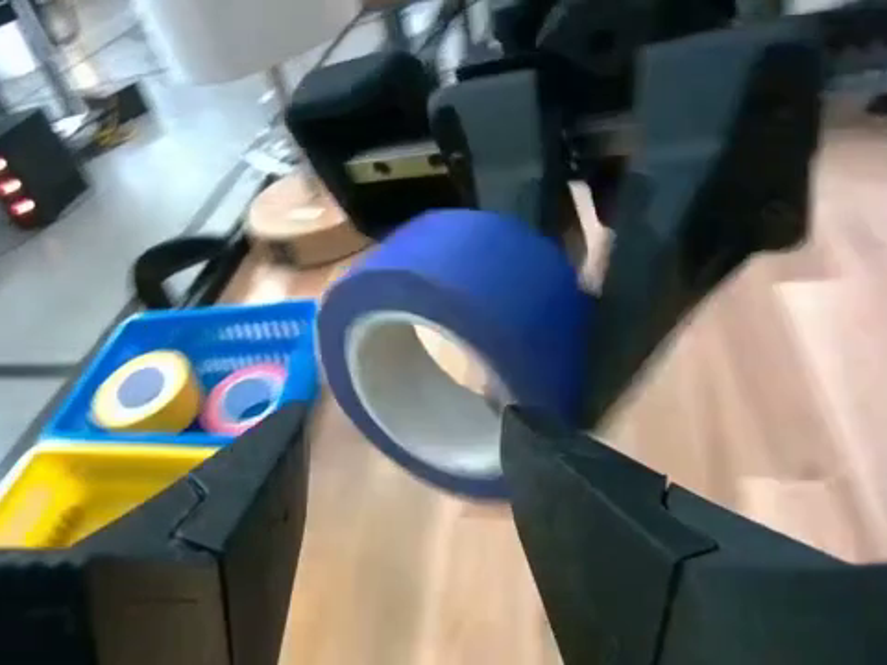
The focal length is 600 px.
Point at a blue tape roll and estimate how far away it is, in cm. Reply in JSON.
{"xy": [464, 276], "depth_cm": 11.0}
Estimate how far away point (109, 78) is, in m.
3.919
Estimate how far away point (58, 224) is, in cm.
303.1
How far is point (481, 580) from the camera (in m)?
0.279
